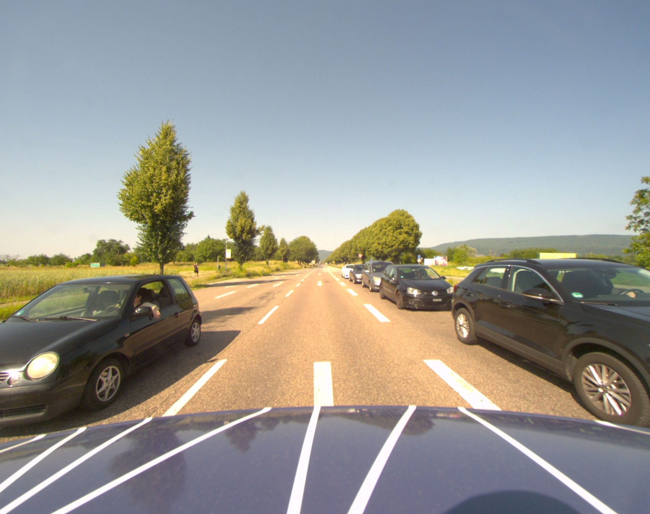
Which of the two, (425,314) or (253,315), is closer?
(425,314)

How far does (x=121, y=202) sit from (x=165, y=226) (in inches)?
117

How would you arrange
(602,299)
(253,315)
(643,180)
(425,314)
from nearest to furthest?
1. (602,299)
2. (425,314)
3. (253,315)
4. (643,180)

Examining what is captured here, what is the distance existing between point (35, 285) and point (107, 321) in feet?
56.7

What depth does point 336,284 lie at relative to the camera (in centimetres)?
2115

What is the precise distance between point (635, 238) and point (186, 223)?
36151 mm

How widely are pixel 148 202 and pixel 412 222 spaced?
6907 centimetres

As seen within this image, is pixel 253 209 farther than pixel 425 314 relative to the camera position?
Yes

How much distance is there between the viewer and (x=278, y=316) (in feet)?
29.1

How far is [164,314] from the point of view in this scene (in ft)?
15.5

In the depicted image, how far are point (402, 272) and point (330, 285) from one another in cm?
1032

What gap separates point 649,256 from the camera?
22228 mm

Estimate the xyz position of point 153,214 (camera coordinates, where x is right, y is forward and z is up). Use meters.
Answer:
(-10.74, 17.45, 2.62)

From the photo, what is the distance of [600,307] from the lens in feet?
13.0

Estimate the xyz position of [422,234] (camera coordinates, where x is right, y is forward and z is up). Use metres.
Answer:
(26.86, 78.29, 6.07)

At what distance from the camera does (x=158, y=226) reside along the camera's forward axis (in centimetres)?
1755

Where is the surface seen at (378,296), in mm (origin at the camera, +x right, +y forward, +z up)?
(2556, 13457, -1909)

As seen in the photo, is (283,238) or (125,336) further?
(283,238)

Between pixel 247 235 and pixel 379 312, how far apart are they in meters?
30.6

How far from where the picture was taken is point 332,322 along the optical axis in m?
7.86

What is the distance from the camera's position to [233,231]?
37563 millimetres

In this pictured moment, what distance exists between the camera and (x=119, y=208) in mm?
17394

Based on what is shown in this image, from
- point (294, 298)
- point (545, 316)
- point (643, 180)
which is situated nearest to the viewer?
point (545, 316)
